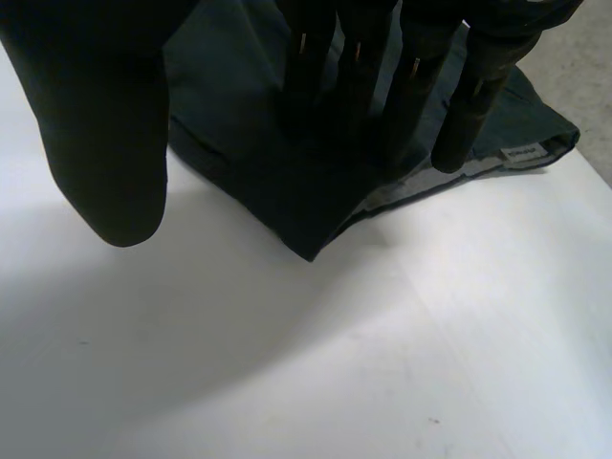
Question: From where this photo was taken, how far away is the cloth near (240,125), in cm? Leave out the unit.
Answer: 16.8

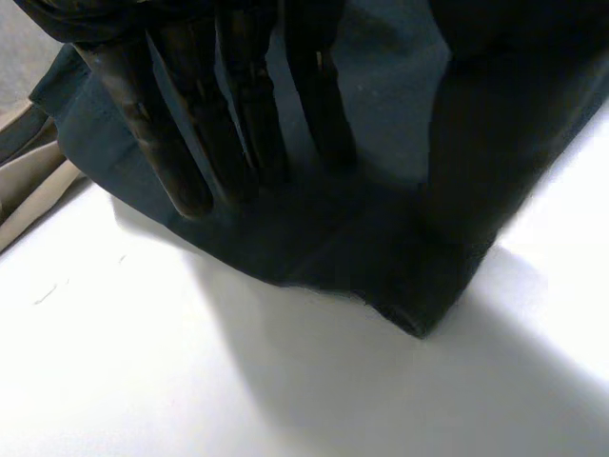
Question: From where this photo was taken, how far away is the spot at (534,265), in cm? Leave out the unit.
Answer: 14.3

